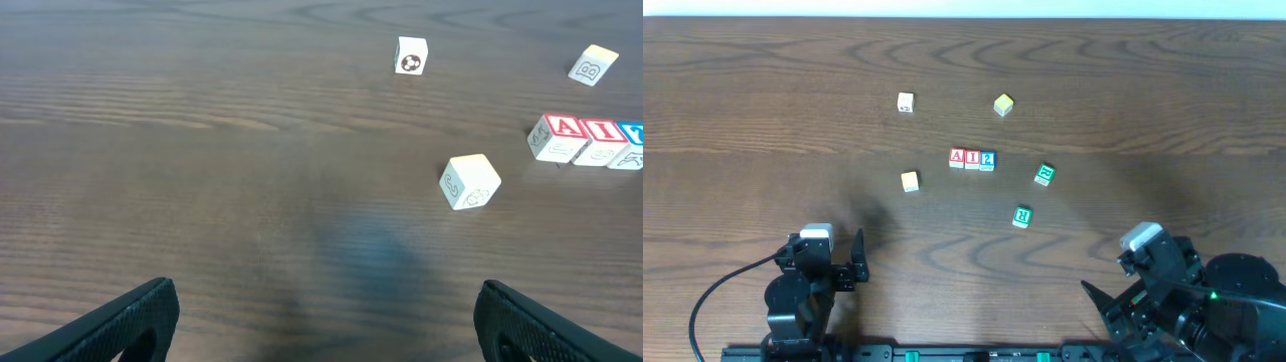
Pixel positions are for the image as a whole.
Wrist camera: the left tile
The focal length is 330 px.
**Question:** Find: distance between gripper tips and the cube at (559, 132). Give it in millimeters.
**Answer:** 280 mm.

